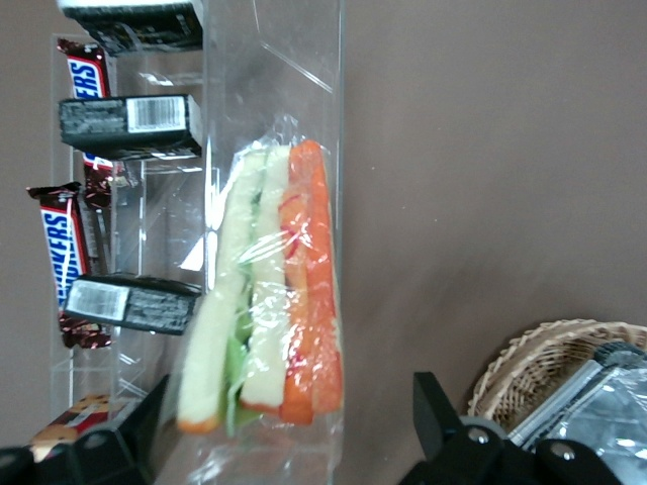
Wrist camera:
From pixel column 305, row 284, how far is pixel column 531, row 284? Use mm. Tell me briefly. Best guess: 308 mm.
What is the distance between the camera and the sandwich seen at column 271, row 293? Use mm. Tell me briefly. I'd say 143 mm.
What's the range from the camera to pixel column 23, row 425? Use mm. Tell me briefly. Close to 361 mm.
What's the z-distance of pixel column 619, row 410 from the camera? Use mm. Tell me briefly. Estimated at 325 mm.
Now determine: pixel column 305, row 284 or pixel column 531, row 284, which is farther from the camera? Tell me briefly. Pixel column 531, row 284 is the more distant one.
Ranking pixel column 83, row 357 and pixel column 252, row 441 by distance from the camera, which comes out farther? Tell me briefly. That's pixel column 83, row 357.
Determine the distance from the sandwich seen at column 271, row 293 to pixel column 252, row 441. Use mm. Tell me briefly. My estimate is 125 mm.
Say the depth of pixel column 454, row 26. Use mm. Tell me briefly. 366 mm or so.
